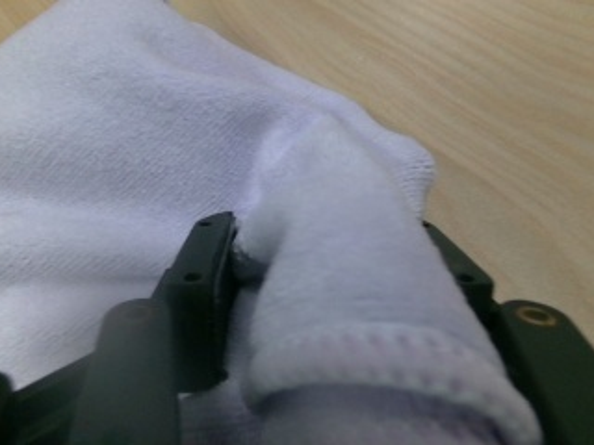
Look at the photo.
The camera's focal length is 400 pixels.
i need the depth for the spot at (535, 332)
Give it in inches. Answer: roughly 2.7 inches
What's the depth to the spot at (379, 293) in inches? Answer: roughly 2.5 inches
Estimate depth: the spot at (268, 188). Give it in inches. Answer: roughly 4.4 inches
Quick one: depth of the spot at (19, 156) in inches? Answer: roughly 4.5 inches
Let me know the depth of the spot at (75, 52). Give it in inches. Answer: roughly 4.9 inches
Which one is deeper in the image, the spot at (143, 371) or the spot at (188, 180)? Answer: the spot at (188, 180)
